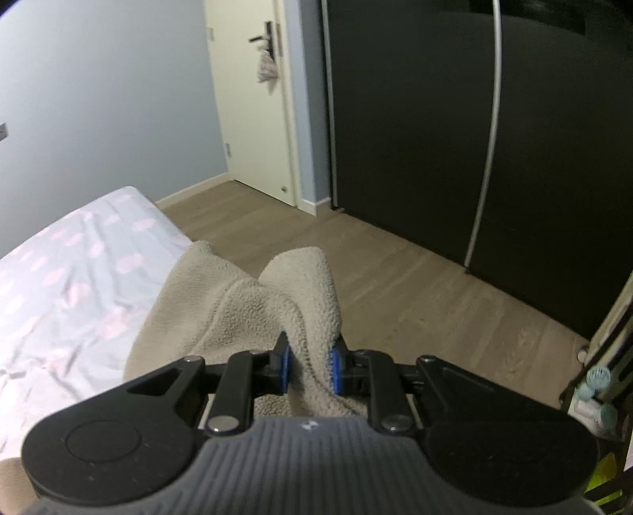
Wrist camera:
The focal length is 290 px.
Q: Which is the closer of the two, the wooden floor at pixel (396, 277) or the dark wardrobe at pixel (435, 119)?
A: the dark wardrobe
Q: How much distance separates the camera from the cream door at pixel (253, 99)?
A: 134.5 cm
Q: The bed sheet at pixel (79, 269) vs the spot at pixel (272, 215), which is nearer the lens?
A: the bed sheet at pixel (79, 269)
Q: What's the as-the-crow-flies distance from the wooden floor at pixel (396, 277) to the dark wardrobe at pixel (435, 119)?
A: 64.0 cm
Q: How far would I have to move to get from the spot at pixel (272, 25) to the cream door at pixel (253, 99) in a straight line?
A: 44.1 cm
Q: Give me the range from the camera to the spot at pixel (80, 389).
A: 33.6 cm
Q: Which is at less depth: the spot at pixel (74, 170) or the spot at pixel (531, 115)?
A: the spot at pixel (531, 115)
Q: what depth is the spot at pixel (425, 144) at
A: 99.4 cm
